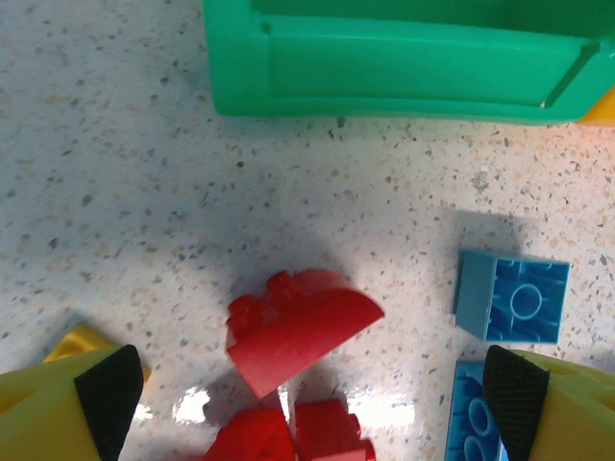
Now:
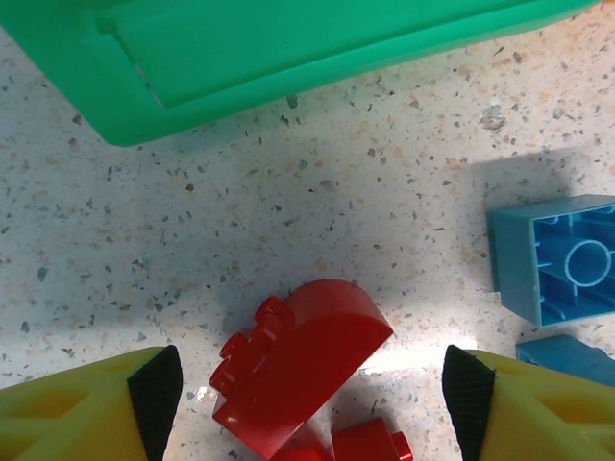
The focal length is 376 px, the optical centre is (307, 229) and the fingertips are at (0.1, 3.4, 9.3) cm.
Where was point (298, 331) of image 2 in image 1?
[311, 297]
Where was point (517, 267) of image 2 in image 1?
[476, 293]
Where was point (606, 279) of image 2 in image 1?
[534, 318]
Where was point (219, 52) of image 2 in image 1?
[327, 70]
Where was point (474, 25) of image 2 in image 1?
[493, 108]
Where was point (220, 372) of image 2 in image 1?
[237, 317]
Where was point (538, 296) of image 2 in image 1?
[488, 318]
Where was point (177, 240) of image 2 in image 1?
[216, 204]
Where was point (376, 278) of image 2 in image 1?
[366, 279]
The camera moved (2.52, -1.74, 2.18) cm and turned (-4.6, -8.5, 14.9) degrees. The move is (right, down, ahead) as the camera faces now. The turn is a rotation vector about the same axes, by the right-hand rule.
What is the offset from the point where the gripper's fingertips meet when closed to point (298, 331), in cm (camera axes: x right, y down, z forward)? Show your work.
Same point in image 1: (311, 297)
Lens distortion: small
Without the rotation = (311, 297) rotated by (4.6, 8.5, -14.9) degrees = (380, 257)
Shift in x = 380 − 298 = 82 px
Pixels from centre = 380 − 307 = 73 px
Depth = (focal length × move right − pixels from centre × move ahead) / shift = (376 × 2.52 − 73 × 2.18) / 82 = (947.52 − 159.14) / 82 = 788.38 / 82 = 9.6 cm
Right of the camera = (x − centre x) × depth / focal length = (298 − 307) × 9.6 / 376 = -0.2 cm
Down from the camera = (y − centre y) × depth / focal length = (331 − 229) × 9.6 / 376 = 2.6 cm
From the fingertips = (right, down, depth) − fingertips = (-0.2, 2.6, 9.6) − (0.1, 3.4, 9.3) = (-0.3, -0.8, 0.3) cm
Between the fingers? maybe
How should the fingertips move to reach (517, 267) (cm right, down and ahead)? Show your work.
Same point in image 1: (476, 293)
Lens distortion: small
Without the rotation = (476, 293) rotated by (4.6, 8.5, -14.9) degrees = (555, 210)
Shift in y = 210 − 267 = -57 px
Pixels from centre = 210 − 229 = -19 px
Depth = (focal length × move down − pixels from centre × move ahead) / shift = (376 × (-1.74) − (-19) × 2.18) / (-57) = (-654.24 − (-41.42)) / (-57) = -612.82 / (-57) = 10.8 cm
Right of the camera = (x − centre x) × depth / focal length = (517 − 307) × 10.8 / 376 = 6.0 cm
Down from the camera = (y − centre y) × depth / focal length = (267 − 229) × 10.8 / 376 = 1.1 cm
From the fingertips = (right, down, depth) − fingertips = (6.0, 1.1, 10.8) − (0.1, 3.4, 9.3) = (5.9, -2.3, 1.5) cm
Between the fingers? no
